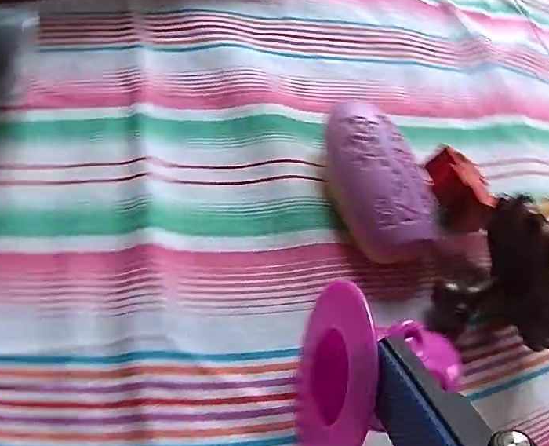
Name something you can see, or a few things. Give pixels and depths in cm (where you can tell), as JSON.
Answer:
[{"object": "purple suction-cup toy", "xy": [343, 382]}, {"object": "striped bed", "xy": [99, 155], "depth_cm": 18.4}]

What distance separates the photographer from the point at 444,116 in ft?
0.830

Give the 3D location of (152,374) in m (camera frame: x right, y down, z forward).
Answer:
(-0.038, 0.049, 0.146)

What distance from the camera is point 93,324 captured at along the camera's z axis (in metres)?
0.149

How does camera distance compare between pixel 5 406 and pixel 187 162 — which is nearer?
pixel 5 406

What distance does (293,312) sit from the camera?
0.172m

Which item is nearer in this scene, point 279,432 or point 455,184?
point 279,432

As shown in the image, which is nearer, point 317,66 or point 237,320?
point 237,320

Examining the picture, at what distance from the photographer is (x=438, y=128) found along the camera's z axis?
0.247m

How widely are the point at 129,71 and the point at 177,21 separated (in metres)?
0.048

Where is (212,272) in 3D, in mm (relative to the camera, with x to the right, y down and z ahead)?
(-22, 18, 171)

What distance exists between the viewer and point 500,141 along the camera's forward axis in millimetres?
255

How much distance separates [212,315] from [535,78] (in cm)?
29.2

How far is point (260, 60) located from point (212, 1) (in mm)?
53

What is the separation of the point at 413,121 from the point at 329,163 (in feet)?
0.248

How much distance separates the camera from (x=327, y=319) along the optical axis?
139 mm

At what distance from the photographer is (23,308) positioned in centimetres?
14.4

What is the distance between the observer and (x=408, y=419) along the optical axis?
0.097 m
